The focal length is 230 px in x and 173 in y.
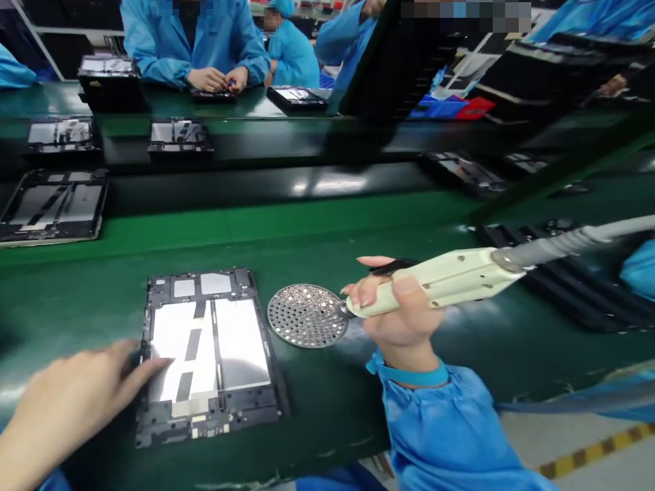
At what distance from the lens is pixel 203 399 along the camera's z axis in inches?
8.41

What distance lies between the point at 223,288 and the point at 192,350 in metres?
0.111

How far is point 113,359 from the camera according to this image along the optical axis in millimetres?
153

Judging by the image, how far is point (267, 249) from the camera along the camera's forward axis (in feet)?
1.341

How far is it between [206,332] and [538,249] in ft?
1.012

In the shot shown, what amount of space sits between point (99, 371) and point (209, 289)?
0.560 ft

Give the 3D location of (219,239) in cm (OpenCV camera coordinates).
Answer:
(-19.8, -1.6, 39.9)

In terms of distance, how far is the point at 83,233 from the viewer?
29.0cm

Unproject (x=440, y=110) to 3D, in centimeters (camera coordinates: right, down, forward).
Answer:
(38.8, -67.0, 109.0)

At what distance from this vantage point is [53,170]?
0.347 metres

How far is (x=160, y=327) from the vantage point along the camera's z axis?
0.245m

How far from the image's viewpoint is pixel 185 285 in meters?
0.291

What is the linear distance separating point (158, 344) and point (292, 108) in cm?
103.5

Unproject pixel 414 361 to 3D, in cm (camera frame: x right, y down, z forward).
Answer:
(7.4, 14.3, 24.6)

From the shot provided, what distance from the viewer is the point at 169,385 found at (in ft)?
0.695

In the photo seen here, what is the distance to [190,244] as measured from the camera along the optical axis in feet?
1.210
